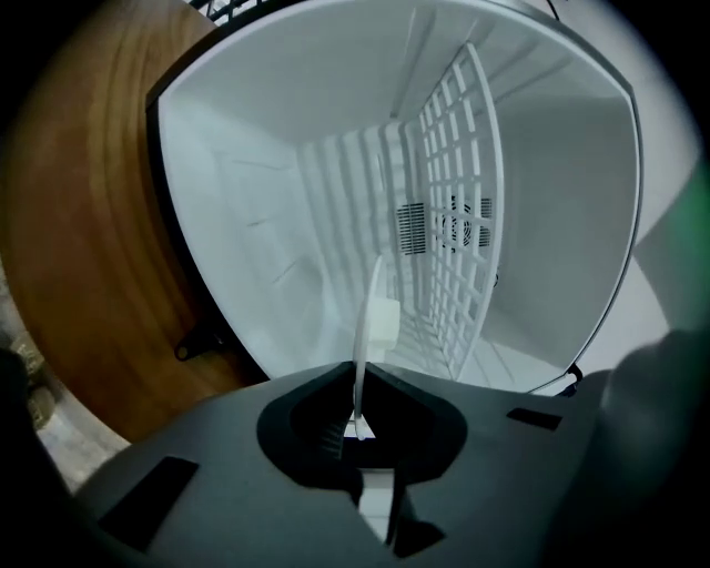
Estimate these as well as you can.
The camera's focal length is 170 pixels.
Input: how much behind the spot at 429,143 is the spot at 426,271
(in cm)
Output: 12.3
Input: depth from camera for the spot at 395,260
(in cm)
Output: 31.7
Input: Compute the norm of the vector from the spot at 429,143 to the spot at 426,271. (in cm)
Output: 22.4
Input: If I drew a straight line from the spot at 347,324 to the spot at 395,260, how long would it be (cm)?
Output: 18.5
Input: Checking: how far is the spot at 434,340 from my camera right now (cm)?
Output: 28.8
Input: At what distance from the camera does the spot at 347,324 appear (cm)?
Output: 38.8
